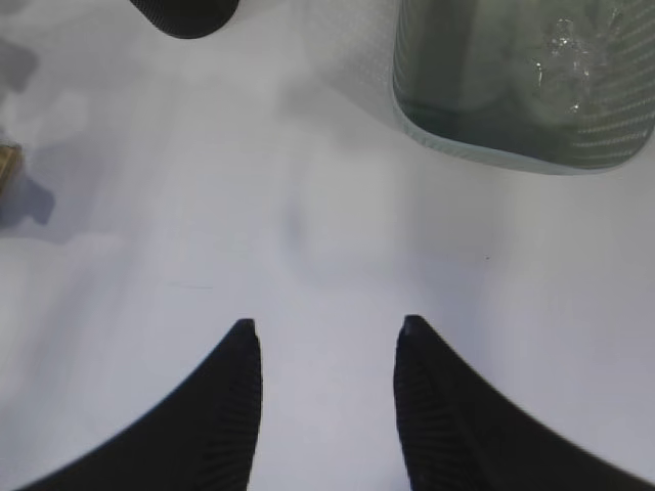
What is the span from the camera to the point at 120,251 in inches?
15.19

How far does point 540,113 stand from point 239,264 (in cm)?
24.6

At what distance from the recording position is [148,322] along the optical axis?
38.3cm

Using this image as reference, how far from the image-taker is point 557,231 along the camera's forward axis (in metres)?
0.361

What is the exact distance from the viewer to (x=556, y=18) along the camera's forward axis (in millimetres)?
363

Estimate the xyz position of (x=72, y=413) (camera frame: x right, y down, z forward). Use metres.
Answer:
(-0.196, 0.143, 0.386)

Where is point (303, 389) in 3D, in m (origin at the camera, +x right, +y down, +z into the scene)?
(-0.019, 0.121, 0.372)

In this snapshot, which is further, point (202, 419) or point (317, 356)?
point (317, 356)

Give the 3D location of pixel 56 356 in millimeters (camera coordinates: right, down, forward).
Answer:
(-209, 100, 388)

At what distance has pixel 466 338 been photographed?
0.364m

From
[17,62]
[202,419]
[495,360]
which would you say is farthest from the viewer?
[17,62]

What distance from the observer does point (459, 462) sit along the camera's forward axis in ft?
0.234

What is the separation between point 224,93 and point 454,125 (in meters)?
0.174

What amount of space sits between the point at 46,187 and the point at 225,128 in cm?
14.7

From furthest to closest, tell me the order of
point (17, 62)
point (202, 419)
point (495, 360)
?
point (17, 62) > point (495, 360) > point (202, 419)

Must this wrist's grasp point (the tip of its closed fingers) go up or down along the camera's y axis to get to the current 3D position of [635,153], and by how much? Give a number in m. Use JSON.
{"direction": "up", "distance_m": 0.064}

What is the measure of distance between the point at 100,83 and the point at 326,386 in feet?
0.946

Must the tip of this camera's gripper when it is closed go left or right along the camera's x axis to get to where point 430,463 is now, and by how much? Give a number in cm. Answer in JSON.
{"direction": "right", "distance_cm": 1.9}

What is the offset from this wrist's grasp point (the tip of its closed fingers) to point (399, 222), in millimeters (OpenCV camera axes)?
(53, -28, 249)

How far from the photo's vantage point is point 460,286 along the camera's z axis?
14.39 inches

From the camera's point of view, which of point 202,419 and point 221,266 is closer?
point 202,419

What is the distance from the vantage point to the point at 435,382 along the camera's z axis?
87mm

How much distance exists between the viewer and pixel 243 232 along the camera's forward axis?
379mm

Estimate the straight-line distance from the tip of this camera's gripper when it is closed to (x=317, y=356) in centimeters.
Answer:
26.1

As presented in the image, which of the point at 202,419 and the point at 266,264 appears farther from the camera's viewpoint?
the point at 266,264

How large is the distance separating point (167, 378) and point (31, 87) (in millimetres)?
250

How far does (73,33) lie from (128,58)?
0.162 ft
